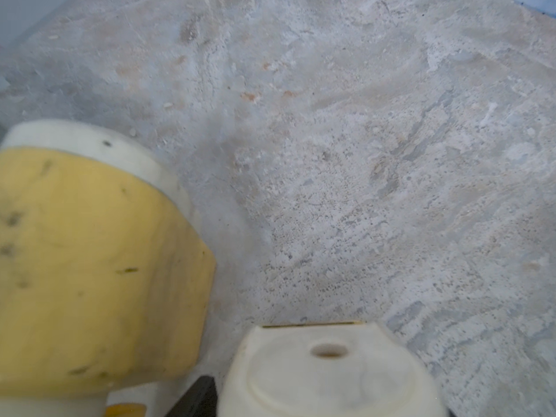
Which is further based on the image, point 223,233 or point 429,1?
point 429,1

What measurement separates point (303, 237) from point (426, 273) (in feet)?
0.221

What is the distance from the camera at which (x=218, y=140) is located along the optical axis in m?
0.184

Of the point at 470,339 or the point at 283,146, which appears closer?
the point at 470,339

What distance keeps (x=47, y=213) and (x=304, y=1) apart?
0.769 ft

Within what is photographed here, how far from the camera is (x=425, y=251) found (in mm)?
151

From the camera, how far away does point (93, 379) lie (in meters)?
0.071

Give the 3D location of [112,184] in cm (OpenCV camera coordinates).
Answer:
(-4.1, -0.5, 8.0)

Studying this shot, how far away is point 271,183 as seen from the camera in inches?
6.73

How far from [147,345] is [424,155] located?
169 mm

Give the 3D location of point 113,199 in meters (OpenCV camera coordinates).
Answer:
(-0.041, -0.002, 0.079)

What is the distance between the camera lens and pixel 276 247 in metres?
0.156

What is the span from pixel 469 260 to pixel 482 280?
11 millimetres

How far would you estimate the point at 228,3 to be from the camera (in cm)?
23.4

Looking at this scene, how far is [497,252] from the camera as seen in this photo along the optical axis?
0.150 metres

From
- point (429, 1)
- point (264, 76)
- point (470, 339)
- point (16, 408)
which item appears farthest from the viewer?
point (429, 1)

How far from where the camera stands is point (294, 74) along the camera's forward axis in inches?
8.05

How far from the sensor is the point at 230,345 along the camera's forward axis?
13.8 cm

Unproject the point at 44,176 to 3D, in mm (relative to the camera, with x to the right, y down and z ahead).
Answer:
(-54, -7, 76)

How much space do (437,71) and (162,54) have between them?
192 millimetres

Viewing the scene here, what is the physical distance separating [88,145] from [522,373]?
0.191m

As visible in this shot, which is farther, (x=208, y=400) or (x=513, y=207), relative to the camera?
(x=513, y=207)

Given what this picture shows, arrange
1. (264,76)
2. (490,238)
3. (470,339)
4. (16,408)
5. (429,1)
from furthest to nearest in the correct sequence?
(429,1) → (264,76) → (490,238) → (470,339) → (16,408)
